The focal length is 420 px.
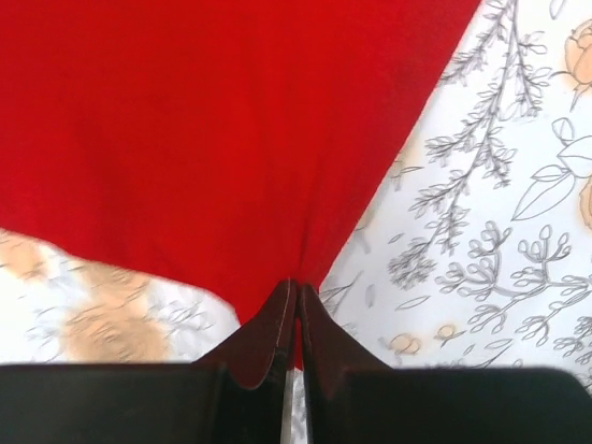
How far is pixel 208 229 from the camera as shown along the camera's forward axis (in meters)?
0.162

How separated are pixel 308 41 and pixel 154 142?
62mm

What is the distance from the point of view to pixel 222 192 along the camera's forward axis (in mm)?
156

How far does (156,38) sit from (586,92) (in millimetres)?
143

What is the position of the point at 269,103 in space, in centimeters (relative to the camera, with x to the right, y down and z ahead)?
(-0.9, -3.9, 14.2)

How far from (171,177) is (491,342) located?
154 mm

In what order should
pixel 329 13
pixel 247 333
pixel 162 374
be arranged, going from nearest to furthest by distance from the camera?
pixel 162 374 < pixel 247 333 < pixel 329 13

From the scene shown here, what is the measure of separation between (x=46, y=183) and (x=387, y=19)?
0.131 metres

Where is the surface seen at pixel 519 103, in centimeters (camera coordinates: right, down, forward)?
(7.6, -4.0, 14.3)

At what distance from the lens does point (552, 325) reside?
18.2 cm

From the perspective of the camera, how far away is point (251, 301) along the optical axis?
0.572 ft

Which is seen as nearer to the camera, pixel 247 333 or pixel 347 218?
pixel 247 333

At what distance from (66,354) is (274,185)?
0.128 m

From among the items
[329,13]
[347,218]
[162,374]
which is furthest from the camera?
[347,218]

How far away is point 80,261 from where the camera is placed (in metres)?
0.170

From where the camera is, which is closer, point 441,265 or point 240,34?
point 240,34

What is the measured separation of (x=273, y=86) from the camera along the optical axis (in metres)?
0.139

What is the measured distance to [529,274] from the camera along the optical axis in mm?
171

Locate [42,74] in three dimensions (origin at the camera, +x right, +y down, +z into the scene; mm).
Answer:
(-83, -48, 140)

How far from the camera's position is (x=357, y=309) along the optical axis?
17.9cm

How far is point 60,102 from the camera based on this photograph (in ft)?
0.470

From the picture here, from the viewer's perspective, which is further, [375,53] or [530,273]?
[530,273]

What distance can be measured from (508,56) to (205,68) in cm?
9.8
